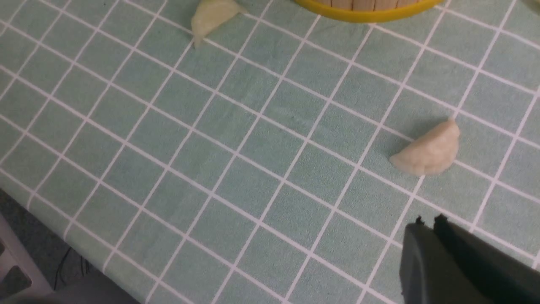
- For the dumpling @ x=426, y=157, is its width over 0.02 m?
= Yes.
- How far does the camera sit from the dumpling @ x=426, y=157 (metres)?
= 0.286
